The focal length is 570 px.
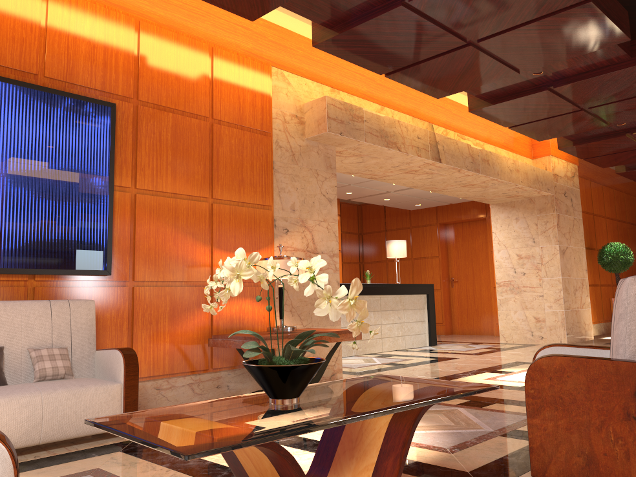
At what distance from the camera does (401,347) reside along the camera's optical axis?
1008cm

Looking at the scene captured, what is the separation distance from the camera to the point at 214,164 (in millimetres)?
5562

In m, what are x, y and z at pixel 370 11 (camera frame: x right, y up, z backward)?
(0.45, 1.97, -4.90)

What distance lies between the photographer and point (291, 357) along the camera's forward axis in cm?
223

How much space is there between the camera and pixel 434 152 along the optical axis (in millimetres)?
7845

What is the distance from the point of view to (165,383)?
5.04 m

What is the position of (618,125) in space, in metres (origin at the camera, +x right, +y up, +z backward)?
(4.50, 1.70, -8.53)

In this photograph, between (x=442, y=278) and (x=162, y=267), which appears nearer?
(x=162, y=267)

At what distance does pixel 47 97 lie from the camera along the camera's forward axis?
442cm

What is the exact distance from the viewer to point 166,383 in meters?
5.05

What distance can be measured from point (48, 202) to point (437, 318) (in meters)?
10.9

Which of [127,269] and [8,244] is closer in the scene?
[8,244]

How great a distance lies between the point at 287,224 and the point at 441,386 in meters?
3.87

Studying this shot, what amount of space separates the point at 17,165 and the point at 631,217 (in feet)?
49.3

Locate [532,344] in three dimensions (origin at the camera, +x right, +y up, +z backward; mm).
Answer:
(3933, -1936, -10598)

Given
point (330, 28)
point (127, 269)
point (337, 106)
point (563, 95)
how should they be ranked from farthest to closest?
point (563, 95) > point (337, 106) > point (330, 28) > point (127, 269)

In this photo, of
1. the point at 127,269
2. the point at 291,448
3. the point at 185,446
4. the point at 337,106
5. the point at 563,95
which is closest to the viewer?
the point at 185,446

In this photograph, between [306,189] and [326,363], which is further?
[306,189]

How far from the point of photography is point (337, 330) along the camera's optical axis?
17.7 feet

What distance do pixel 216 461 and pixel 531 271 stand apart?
8.95 m

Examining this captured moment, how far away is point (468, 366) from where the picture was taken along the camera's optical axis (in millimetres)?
7480

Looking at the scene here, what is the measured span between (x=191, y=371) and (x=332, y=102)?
3.27m

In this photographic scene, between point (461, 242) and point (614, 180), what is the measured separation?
4.30 m
